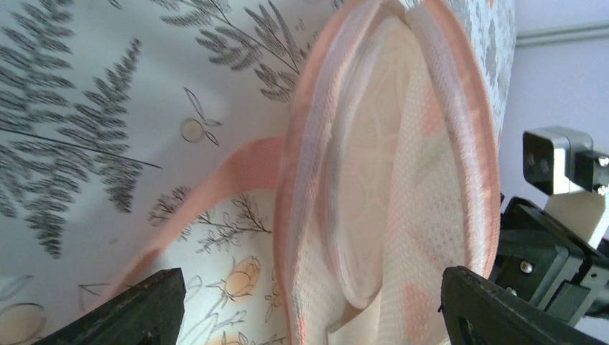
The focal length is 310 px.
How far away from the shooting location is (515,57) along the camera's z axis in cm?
77.2

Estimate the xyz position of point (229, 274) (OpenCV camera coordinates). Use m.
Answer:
(-0.031, 0.042, 0.125)

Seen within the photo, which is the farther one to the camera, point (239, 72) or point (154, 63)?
point (239, 72)

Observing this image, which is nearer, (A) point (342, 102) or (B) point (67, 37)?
(B) point (67, 37)

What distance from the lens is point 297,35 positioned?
0.458ft

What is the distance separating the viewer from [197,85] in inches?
4.11

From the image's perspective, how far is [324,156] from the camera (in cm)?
11.0

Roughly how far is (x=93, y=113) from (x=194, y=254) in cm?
5.6

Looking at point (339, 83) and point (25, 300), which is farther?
point (339, 83)

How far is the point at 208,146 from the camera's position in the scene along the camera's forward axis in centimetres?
11.0

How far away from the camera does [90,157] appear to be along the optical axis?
0.270ft

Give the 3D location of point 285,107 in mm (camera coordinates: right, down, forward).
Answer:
(-9, -29, 139)

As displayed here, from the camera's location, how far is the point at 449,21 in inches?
4.33

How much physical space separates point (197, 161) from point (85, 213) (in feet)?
0.119

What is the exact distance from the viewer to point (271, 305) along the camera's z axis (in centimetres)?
14.8

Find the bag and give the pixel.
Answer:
[424,187]

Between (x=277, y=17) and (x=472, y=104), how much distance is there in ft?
0.274
